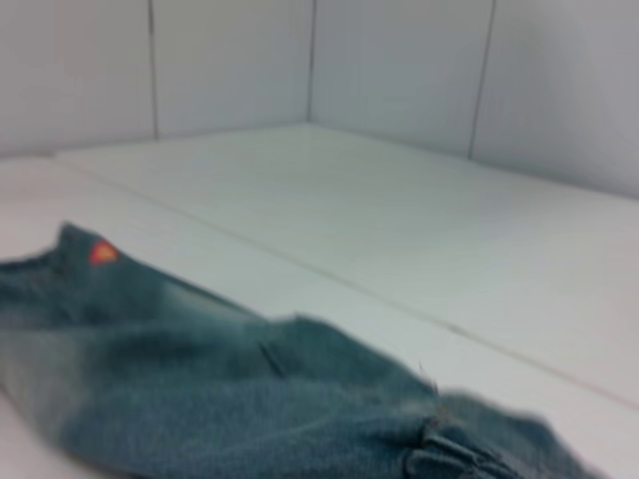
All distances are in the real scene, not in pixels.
- the spot at x=480, y=27 → the spot at x=250, y=118 length: 452 millimeters.
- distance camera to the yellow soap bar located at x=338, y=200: Yellow soap bar not found.
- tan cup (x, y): No tan cup in this image.
- depth offset the spot at x=340, y=104 relative to the denim located at x=200, y=390: 873 millimeters.
